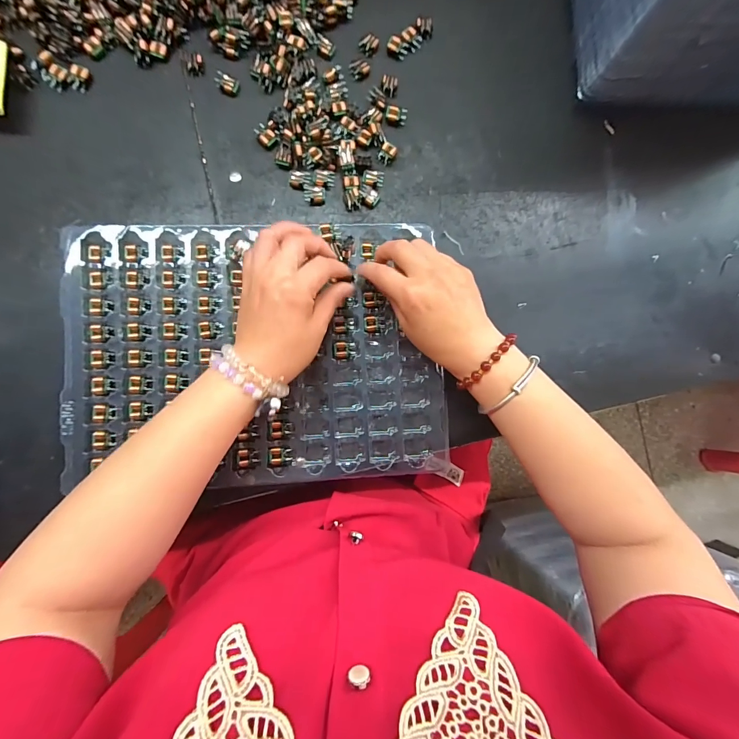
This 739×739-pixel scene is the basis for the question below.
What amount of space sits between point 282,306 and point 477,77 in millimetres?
338

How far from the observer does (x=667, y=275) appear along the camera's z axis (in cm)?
38.0

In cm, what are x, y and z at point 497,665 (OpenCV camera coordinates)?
(6.4, 14.8, 17.6)

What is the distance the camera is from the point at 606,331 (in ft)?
1.198

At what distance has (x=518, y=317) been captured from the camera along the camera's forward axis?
36.3 centimetres

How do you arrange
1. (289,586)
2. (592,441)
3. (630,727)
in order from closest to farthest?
(630,727) → (289,586) → (592,441)

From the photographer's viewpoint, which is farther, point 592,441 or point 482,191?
point 482,191

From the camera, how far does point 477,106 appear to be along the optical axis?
0.370 metres

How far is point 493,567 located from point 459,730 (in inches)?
29.56

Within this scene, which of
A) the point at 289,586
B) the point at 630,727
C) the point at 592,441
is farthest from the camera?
the point at 592,441

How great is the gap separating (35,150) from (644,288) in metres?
0.621

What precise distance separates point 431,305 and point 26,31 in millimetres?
453

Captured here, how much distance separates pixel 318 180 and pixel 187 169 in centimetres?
12.6

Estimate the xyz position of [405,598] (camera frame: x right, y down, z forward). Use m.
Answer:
(0.021, 0.136, 0.211)

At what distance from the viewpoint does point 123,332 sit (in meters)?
0.318

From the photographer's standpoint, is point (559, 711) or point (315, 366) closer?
point (559, 711)

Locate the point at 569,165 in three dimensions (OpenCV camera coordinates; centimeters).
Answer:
(21.4, -21.8, 37.7)

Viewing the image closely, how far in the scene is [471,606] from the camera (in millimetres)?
200

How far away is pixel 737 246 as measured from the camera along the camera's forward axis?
0.385 m

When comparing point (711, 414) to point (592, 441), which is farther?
point (711, 414)

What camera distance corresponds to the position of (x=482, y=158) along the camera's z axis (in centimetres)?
36.7

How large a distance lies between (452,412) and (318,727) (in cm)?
24.3

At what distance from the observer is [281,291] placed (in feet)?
0.819
